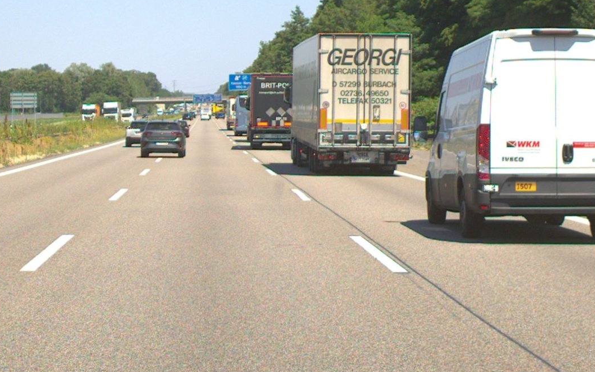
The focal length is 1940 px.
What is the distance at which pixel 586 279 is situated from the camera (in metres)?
19.2

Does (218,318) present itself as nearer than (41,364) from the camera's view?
No

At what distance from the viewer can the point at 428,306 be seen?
16253mm

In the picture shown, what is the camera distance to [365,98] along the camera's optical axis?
53014mm

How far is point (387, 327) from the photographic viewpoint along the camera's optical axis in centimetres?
1470

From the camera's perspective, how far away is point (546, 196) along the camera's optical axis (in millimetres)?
22806

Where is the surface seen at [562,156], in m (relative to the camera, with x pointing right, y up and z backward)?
(3.10, 0.34, -22.84)

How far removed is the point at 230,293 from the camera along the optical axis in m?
17.5

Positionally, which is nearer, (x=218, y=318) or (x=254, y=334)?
(x=254, y=334)

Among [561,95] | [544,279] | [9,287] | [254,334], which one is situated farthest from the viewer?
[561,95]

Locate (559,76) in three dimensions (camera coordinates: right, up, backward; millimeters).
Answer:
(3077, 1281, -22880)

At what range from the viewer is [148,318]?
1533cm

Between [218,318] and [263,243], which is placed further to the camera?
[263,243]

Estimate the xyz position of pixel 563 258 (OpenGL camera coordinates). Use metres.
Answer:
(3.01, -0.81, -22.09)

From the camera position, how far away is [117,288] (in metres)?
18.0

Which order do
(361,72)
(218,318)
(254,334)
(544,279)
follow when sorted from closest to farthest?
(254,334), (218,318), (544,279), (361,72)

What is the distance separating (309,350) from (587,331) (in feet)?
7.75

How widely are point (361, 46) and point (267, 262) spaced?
32.5 meters

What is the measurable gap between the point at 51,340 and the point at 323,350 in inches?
77.1

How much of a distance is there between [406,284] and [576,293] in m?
1.74

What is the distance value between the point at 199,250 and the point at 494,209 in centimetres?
371

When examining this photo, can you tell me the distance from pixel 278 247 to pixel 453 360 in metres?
10.9

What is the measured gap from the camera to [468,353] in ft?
43.1
